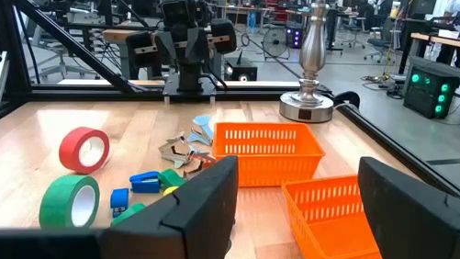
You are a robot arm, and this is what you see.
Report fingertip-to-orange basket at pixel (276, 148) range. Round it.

It measures 0.40 m.

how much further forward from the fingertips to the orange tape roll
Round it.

0.28 m more.

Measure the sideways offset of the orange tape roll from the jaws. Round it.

I'd say 0.28 m left.

